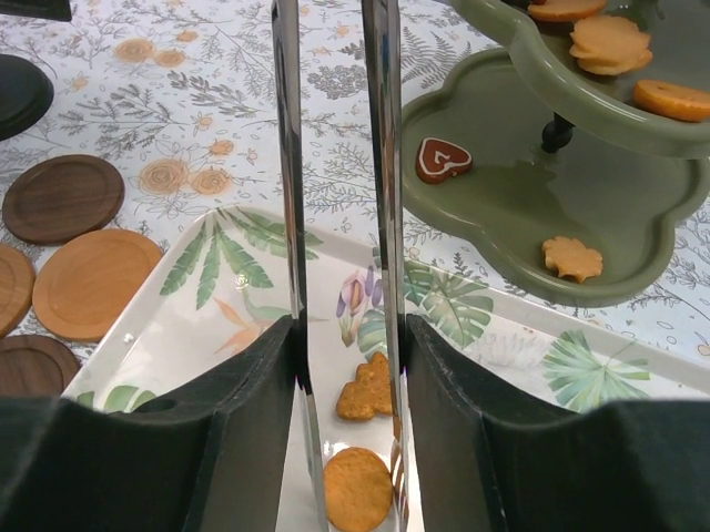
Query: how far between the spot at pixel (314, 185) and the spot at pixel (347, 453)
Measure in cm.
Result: around 21.4 cm
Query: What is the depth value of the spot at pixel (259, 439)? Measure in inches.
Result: around 3.3 in
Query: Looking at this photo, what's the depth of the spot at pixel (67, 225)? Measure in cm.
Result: around 32.9 cm
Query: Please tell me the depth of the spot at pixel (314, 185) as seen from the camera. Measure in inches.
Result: around 14.4 in
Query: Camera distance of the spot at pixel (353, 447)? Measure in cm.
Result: around 25.3 cm
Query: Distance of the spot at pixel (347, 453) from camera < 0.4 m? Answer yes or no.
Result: yes
